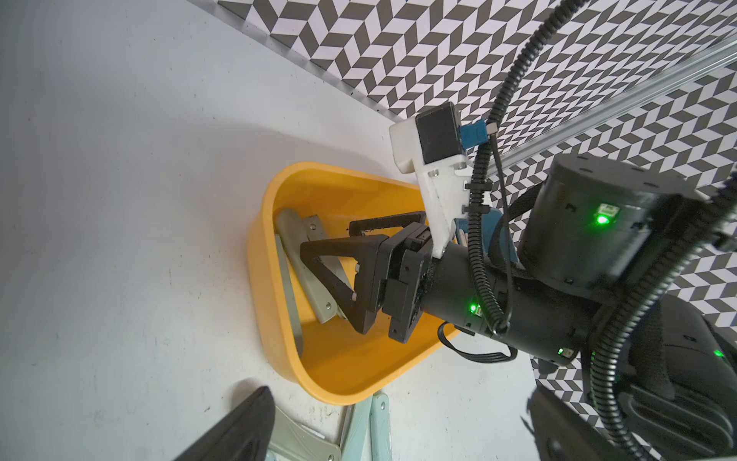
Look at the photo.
Question: In this picture, how far from the camera is the point at (449,149)?
Answer: 159 mm

Question: I need to know which is nearer the camera, the point at (456,30) or the point at (565,109).
Answer: The point at (456,30)

Question: How far away from the viewer does the point at (114,153) sit?
Answer: 169 mm

Question: Which one's nearer, the point at (564,171) or the point at (472,380)?
Answer: The point at (564,171)

Question: At what distance from the camera does the point at (536,76) appear?
Answer: 451 mm

Question: What is the direct line distance between the point at (114,153) and the point at (449,149)?
Answer: 218 mm

